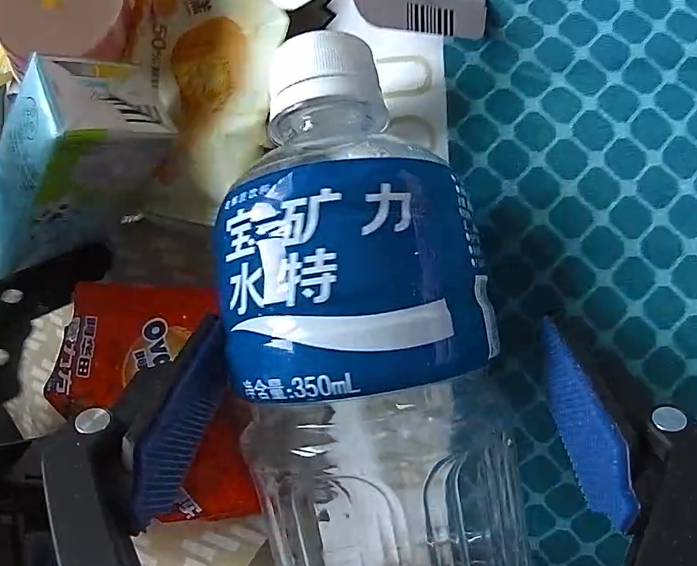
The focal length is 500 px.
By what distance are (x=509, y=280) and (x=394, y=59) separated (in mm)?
81

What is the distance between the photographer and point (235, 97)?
15.1 centimetres

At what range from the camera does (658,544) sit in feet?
0.163

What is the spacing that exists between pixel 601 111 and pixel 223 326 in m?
0.116

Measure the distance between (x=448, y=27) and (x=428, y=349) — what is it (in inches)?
3.75

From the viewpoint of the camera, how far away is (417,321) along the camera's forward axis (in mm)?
92

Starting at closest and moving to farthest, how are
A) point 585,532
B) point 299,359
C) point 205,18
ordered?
point 299,359, point 585,532, point 205,18

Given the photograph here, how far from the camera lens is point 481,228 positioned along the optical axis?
0.459ft

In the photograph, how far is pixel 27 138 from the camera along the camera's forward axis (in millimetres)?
126

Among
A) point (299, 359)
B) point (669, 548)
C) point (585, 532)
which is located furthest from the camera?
point (585, 532)

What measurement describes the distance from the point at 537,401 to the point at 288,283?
82 millimetres

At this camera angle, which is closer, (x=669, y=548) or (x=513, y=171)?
(x=669, y=548)

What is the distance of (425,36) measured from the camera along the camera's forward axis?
0.146 meters

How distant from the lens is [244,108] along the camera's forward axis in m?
0.149

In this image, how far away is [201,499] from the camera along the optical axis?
5.89 inches

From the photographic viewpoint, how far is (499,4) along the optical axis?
0.440ft

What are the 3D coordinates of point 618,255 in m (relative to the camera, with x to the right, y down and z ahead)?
(0.073, -0.005, 0.121)

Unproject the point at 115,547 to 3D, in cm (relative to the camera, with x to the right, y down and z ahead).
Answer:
(-3.1, 3.7, 5.5)

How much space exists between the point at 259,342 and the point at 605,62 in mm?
121

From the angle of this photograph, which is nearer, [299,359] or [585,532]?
[299,359]

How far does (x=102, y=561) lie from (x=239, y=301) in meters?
0.059

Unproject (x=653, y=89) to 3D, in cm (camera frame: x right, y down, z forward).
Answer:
(8.7, -5.2, 11.4)

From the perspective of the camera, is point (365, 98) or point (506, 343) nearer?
point (365, 98)
